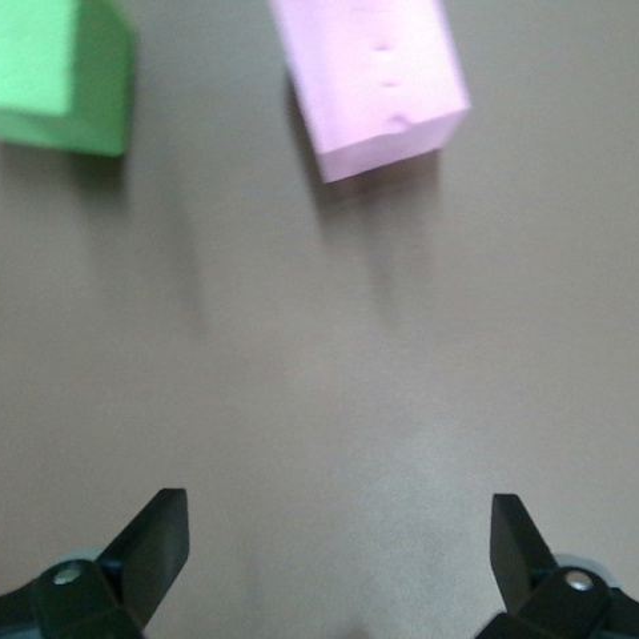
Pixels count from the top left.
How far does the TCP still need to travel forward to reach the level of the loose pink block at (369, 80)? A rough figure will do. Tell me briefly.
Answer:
That'd be 44 mm.
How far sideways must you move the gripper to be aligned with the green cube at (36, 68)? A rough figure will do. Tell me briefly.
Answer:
Estimate: 112 mm to the left.
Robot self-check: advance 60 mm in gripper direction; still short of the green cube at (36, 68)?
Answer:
no
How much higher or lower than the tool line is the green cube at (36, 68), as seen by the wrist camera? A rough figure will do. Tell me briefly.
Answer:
Approximately 153 mm up.
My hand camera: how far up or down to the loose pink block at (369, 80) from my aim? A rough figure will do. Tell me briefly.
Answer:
Around 152 mm up, I think.
